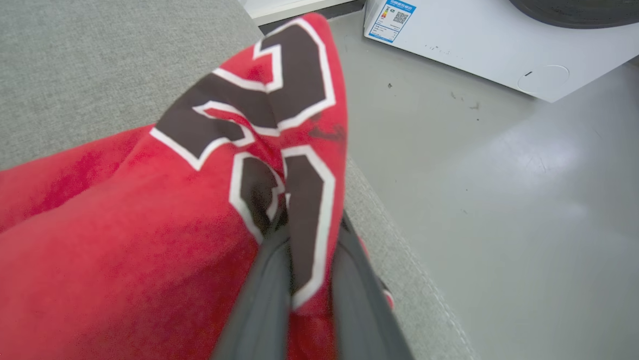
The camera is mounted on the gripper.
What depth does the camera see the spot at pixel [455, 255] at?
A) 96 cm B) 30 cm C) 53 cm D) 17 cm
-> C)
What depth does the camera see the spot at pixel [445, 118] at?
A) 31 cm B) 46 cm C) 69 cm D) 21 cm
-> C)
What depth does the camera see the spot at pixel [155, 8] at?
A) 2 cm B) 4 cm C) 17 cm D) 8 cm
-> C)
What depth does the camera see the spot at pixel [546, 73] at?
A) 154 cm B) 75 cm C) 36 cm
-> B)
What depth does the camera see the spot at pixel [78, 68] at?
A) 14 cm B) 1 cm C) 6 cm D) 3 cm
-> A)
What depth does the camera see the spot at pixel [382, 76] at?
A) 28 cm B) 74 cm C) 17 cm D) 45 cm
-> B)
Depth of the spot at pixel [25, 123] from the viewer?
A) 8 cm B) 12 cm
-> B)
